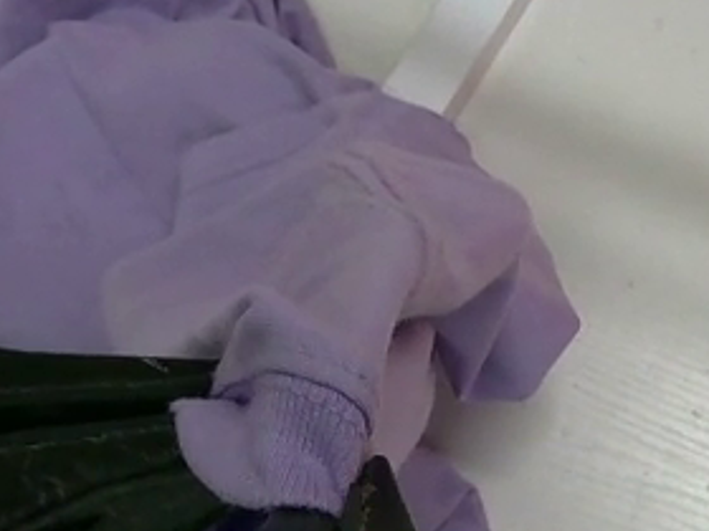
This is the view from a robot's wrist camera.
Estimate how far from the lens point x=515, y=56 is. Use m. Around 0.443m.
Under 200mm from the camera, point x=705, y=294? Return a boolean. False
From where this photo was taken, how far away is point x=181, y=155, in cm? Around 38.5cm.
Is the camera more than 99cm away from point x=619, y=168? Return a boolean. False
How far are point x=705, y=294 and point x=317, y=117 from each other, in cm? Around 16.3cm.
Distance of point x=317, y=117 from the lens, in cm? Around 37.3cm.
